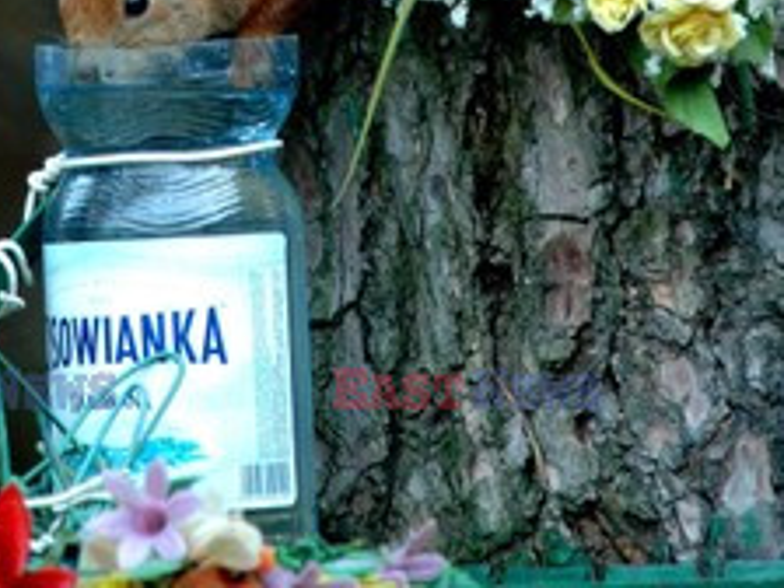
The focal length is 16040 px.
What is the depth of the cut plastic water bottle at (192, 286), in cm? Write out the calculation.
Edges: (254, 40), (270, 532)
True size ≈ 15.3 cm
Apparent size = √((270 - 254)² + (532 - 40)²) = 492 px
Depth = focal length × true size / apparent size = 16040 × 15.3 / 492 = 498.8 cm
